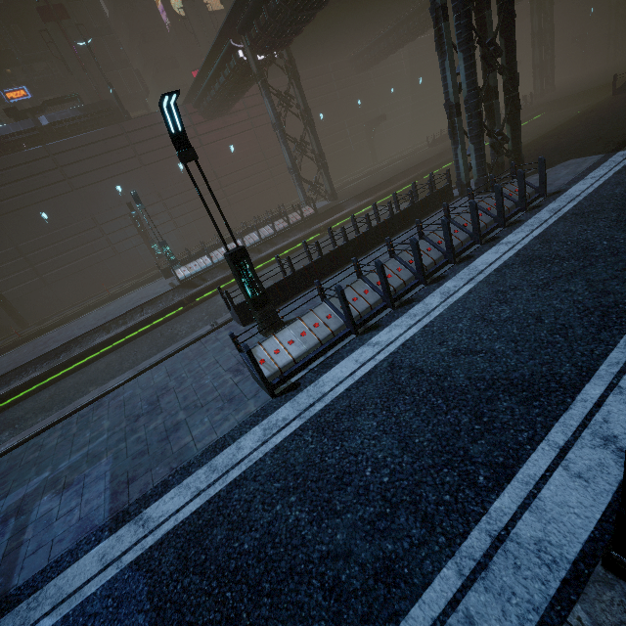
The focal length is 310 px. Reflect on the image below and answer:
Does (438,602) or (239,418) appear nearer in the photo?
(438,602)

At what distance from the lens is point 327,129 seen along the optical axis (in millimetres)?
37656

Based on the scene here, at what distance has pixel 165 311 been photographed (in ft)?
56.5

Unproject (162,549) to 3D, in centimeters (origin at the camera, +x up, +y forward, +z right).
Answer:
(-323, 428, -205)

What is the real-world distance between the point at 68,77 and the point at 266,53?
92.3ft

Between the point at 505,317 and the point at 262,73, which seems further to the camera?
the point at 262,73

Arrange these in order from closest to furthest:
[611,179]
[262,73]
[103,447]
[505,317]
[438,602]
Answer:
[438,602] < [505,317] < [103,447] < [611,179] < [262,73]

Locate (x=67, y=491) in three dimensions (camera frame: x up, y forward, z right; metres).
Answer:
(-3.44, 6.04, -4.72)

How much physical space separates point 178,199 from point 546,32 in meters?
45.3

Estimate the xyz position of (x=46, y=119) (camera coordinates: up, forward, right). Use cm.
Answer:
(1575, 2552, -2173)

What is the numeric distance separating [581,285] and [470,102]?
9057 millimetres

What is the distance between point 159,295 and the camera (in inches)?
728

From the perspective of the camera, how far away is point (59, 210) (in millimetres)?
26594

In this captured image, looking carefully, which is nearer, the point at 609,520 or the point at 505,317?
the point at 609,520

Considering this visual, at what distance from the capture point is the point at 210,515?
14.6 ft

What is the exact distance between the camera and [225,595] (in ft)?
11.5

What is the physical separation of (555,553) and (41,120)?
124ft

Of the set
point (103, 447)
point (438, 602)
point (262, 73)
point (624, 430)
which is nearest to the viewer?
point (438, 602)

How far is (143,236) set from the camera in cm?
2950

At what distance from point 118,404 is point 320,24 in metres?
30.1

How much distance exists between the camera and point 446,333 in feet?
20.0

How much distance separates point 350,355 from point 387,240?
11.3 feet

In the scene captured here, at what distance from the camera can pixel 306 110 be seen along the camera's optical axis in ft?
73.4
